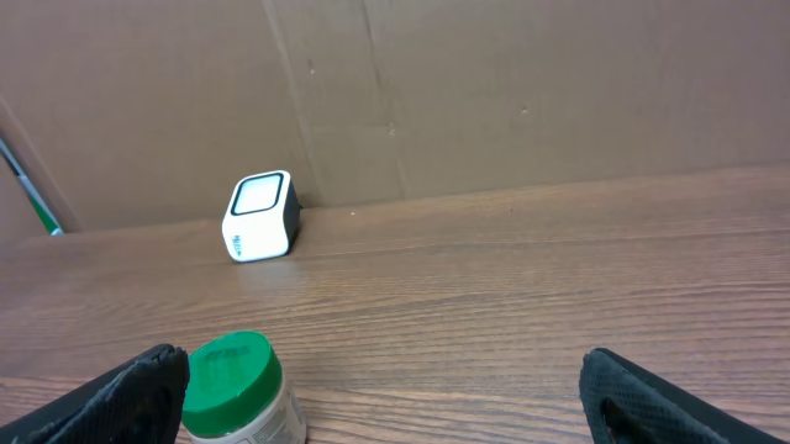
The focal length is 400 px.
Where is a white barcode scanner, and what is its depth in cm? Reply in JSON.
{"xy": [262, 215], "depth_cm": 55.2}
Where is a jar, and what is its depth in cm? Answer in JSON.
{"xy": [242, 411], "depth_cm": 23.5}
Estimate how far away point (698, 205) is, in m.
0.47
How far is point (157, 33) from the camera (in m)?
0.63
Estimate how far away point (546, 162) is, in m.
0.59
